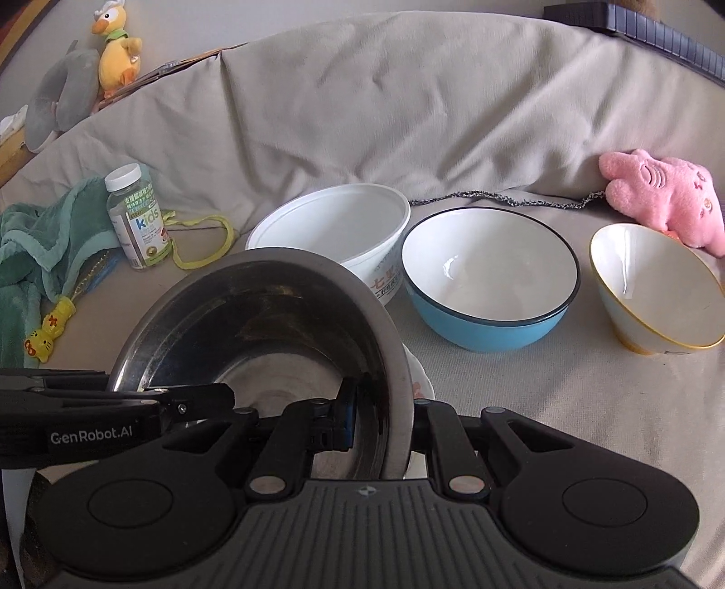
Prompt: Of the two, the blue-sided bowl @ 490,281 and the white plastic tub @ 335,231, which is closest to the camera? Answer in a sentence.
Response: The blue-sided bowl sits closer.

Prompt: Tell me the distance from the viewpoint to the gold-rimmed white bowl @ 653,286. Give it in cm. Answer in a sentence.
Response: I'd say 24.7 centimetres.

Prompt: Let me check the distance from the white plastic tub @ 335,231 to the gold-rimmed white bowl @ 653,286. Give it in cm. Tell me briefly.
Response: 33.5 centimetres

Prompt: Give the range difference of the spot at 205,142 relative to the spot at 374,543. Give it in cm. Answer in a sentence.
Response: It's 43.4 centimetres farther away.

